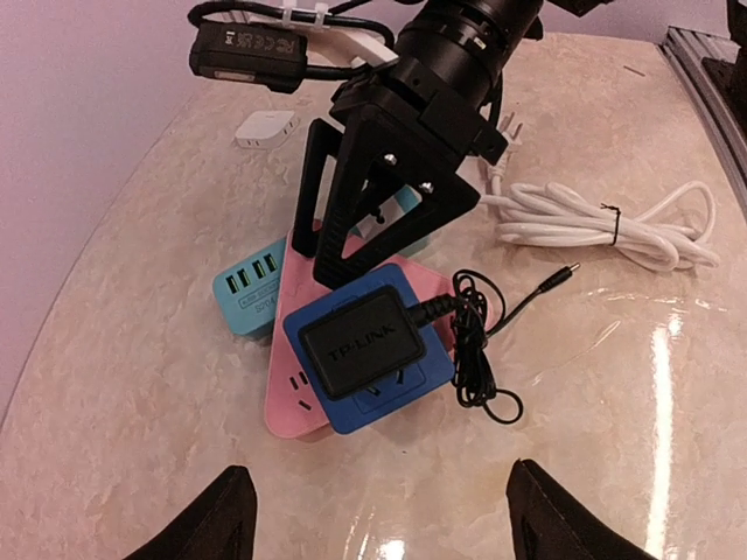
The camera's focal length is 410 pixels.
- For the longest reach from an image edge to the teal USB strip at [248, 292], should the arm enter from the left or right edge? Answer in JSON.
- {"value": "right"}
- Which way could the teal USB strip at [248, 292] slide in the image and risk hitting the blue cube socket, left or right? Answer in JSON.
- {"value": "right"}
